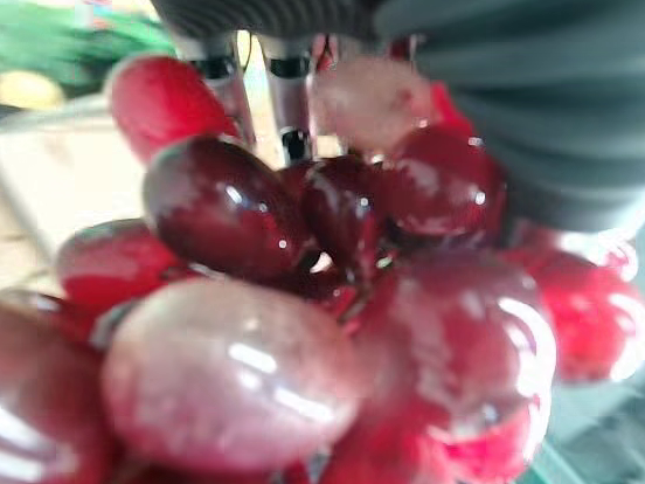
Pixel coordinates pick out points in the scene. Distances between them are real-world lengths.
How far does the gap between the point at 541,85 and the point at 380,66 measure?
0.180 ft

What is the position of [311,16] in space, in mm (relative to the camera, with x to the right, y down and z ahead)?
(-2, -43, 74)

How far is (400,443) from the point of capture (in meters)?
0.053

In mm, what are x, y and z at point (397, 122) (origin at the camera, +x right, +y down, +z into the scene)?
(19, -30, 95)

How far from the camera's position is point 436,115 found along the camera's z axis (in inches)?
3.51

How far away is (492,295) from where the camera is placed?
0.054 meters

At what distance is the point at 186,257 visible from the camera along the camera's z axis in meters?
0.071

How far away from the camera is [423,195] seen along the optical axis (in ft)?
0.230

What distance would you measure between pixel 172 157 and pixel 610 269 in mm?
84

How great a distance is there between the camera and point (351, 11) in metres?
0.068

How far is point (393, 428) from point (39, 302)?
0.057 metres

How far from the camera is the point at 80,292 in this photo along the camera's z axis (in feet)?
0.255

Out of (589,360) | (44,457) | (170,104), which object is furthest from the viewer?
(170,104)

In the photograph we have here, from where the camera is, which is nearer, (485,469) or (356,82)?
(485,469)

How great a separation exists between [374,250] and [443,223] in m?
0.017

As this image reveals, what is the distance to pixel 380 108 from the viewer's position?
0.096m

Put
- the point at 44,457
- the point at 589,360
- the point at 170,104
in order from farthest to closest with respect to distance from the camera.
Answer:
the point at 170,104, the point at 589,360, the point at 44,457

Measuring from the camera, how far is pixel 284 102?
132 mm

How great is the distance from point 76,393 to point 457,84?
0.222 ft

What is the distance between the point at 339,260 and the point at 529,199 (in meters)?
0.040

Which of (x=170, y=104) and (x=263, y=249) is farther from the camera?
(x=170, y=104)

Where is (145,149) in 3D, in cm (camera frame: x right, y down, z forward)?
(-4.2, -2.2, 9.1)

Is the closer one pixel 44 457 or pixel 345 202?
pixel 44 457
